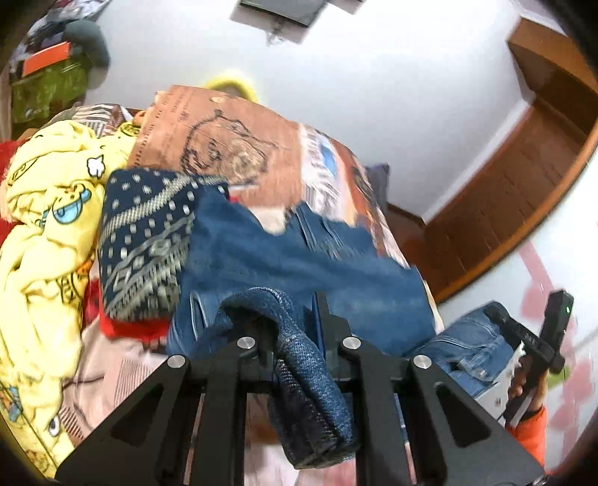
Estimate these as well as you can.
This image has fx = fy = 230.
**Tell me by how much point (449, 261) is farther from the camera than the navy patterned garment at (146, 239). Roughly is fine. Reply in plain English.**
The depth gap between the navy patterned garment at (146, 239) and the farther point (449, 261) is 1549 mm.

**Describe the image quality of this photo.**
The scene is brightly lit, but fine detail looks soft and smeared, and the corners are darkened.

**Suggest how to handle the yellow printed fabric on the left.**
Grip a loose fold of it and lift slowly so that it doesn't drag the neighbouring fabrics along.

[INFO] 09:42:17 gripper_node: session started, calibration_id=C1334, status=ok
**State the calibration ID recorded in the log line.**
The calibration ID is C1334.

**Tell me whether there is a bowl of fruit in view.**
No, there is no bowl of fruit in view.

